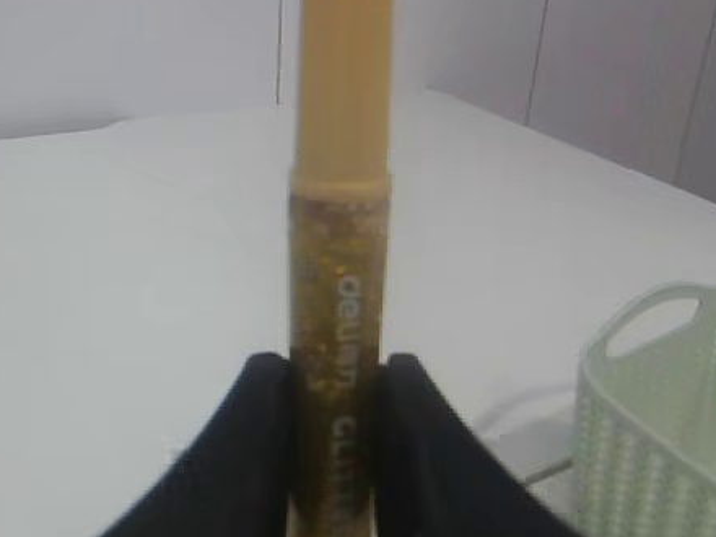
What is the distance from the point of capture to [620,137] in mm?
1216

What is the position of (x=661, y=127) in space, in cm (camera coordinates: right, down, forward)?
(46.7, -21.9, 125.4)

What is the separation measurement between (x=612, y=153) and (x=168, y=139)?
73.4cm

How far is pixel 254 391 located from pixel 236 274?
44.1 cm

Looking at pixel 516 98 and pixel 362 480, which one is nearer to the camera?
pixel 362 480

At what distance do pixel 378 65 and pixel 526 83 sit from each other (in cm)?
102.3

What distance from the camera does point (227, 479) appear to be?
3.35 inches

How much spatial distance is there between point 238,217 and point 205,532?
1.819ft

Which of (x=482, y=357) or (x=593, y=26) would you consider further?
(x=593, y=26)

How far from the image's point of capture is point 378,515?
0.114 metres

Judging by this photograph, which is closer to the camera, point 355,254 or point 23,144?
point 355,254

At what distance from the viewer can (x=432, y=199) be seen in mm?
690

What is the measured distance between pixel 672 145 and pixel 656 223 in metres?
0.674

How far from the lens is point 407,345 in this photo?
1.588ft

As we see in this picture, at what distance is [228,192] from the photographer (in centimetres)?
66.1

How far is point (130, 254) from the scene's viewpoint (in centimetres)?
55.2

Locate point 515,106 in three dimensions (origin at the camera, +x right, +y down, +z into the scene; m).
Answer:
(0.212, -0.219, 1.079)

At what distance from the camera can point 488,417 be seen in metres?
0.432

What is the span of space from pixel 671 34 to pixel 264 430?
1224mm

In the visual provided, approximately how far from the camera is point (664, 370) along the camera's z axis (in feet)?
1.215

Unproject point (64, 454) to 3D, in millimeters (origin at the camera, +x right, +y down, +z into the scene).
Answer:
(-136, 86, 375)

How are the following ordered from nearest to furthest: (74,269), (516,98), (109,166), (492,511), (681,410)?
(492,511) < (681,410) < (74,269) < (109,166) < (516,98)

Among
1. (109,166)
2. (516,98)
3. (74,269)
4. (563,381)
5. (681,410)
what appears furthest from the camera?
(516,98)
